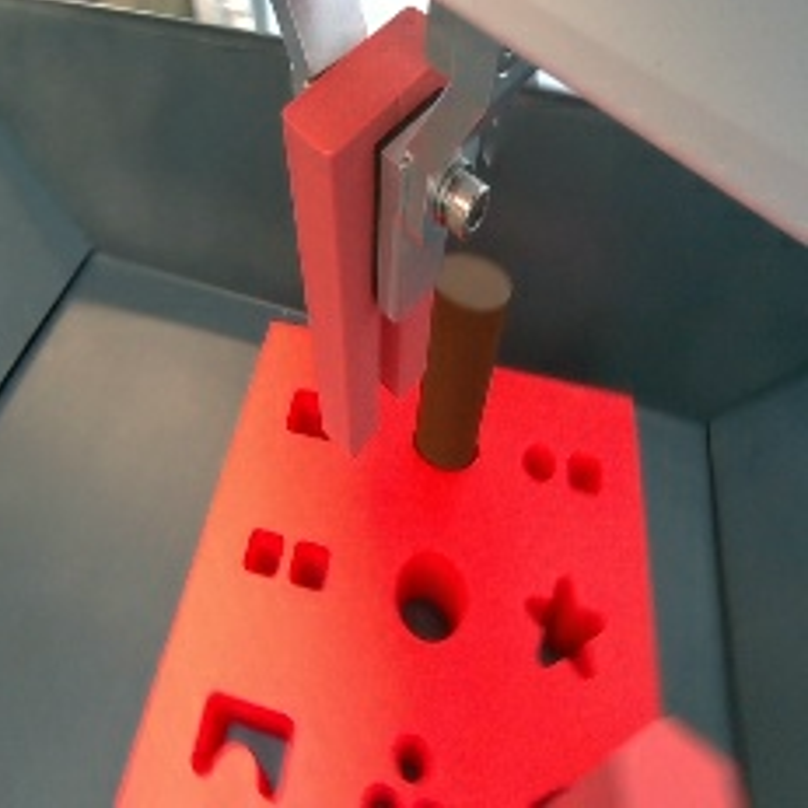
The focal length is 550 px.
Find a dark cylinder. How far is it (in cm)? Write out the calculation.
Location: (473, 292)
Endpoints: (437, 466), (478, 260)
Size in the image = √((478 - 437)² + (466 - 260)²) = 210 px
Physical size ≈ 9.8 cm
Depth = focal length × physical size / size in the image = 550 × 9.8 / 210 = 25.7 cm
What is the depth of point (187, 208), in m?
0.417
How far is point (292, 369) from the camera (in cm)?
34.1
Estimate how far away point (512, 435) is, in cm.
31.7
